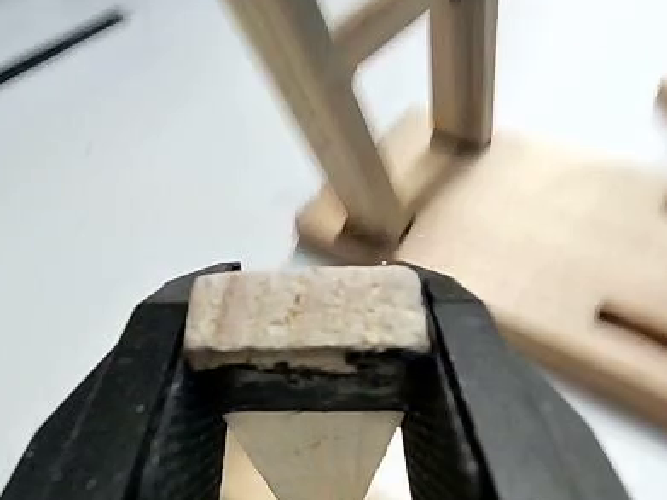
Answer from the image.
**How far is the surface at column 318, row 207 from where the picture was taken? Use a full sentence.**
The z-distance from the camera to the surface at column 318, row 207 is 11.9 inches.

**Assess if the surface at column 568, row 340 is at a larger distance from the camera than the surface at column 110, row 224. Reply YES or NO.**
NO.

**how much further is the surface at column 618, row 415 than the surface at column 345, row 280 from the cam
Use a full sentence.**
The depth gap between the surface at column 345, row 280 and the farther surface at column 618, row 415 is 5.9 inches.

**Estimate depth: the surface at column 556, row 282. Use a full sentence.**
Seen from the camera, the surface at column 556, row 282 lies at a depth of 9.8 inches.

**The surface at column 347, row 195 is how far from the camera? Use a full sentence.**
The surface at column 347, row 195 has a depth from the camera of 10.4 inches.

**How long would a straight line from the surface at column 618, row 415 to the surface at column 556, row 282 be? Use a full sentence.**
The segment joining the surface at column 618, row 415 and the surface at column 556, row 282 has a length of 2.4 inches.

